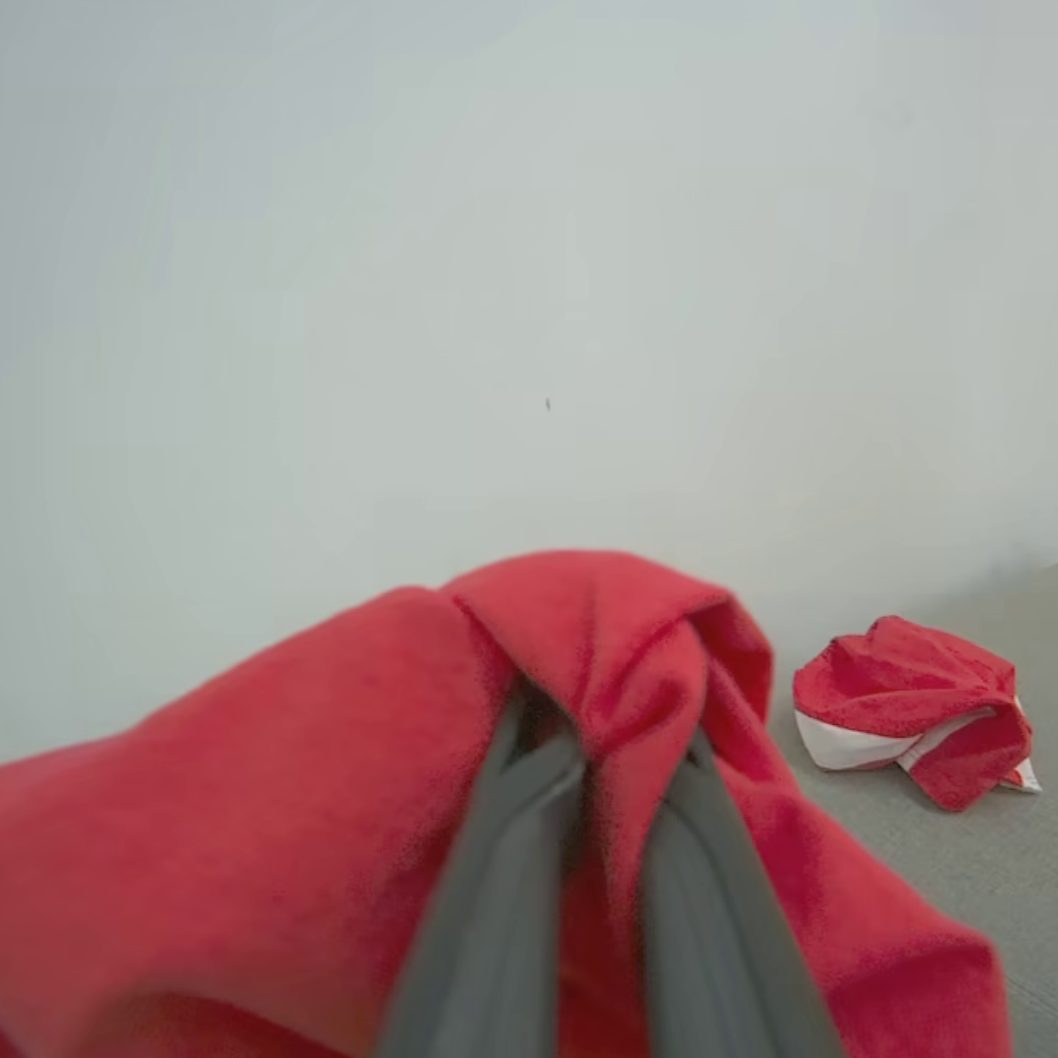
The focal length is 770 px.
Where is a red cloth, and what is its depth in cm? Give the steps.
Location: (894, 678)
Opposite edges: (835, 640), (1020, 764)
Size in pixels = √((1020 - 835)² + (764 - 640)²) = 223 px
Real size ≈ 16.6 cm
Depth = focal length · real size / size in pixels = 770 · 16.6 / 223 = 57.3 cm
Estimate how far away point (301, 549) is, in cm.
51.2
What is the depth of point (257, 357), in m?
0.461
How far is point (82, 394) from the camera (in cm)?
40.9
